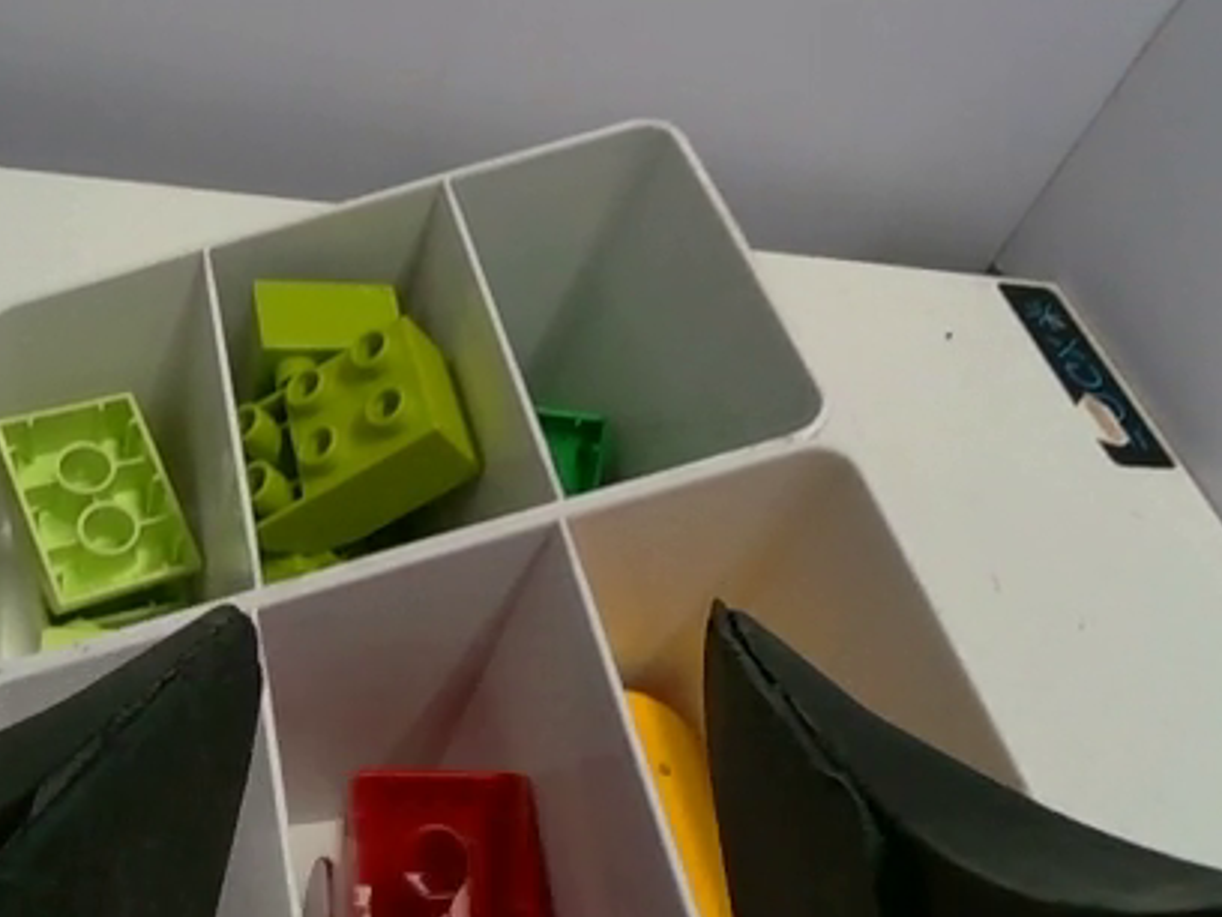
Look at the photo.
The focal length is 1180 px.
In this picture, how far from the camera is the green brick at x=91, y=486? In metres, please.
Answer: 0.269 m from the camera.
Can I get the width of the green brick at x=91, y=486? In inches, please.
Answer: 1.2 in wide.
